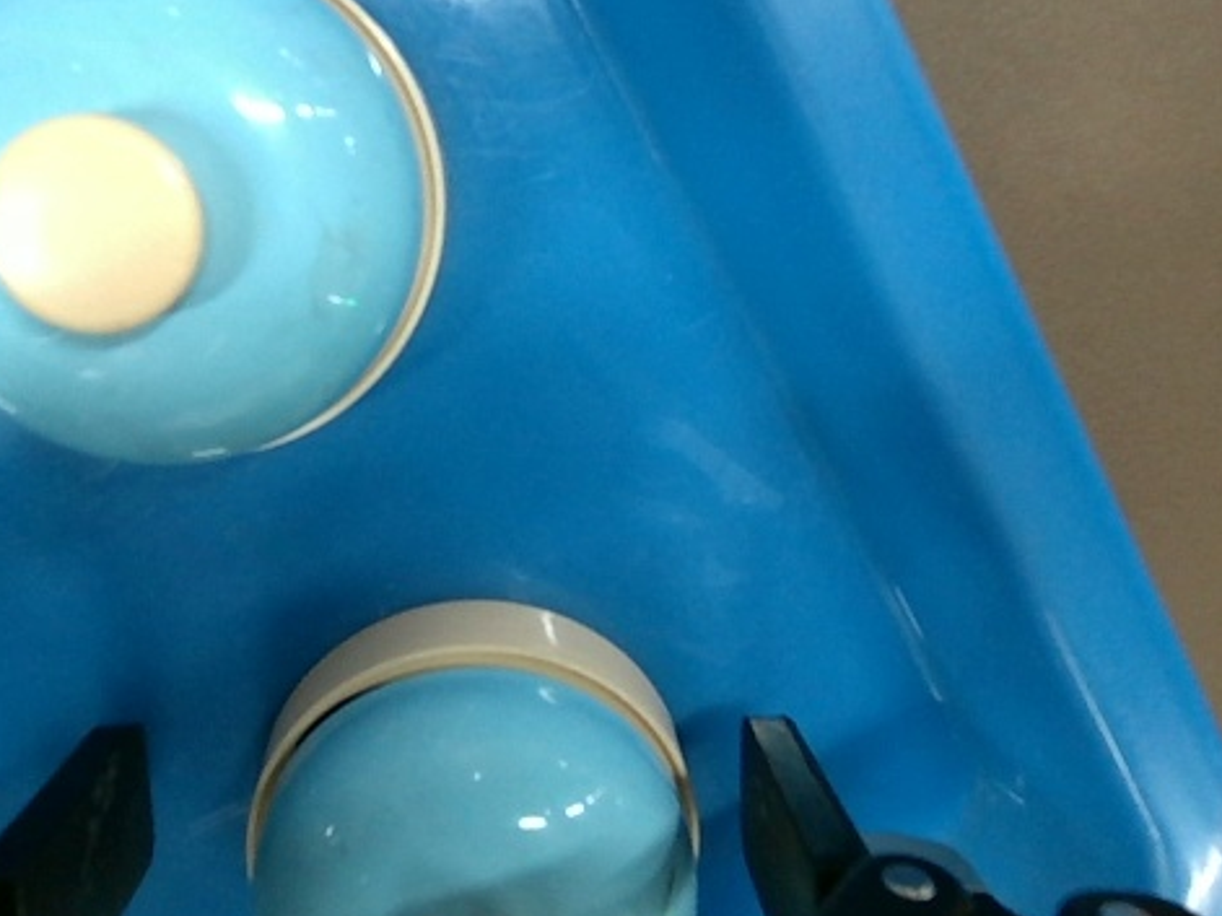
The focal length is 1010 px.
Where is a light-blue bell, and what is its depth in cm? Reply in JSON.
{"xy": [476, 787], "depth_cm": 12.1}
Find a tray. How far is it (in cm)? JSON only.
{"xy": [818, 398], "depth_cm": 13.6}
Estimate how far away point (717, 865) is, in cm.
15.8
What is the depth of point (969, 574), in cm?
12.8
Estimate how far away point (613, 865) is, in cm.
12.2
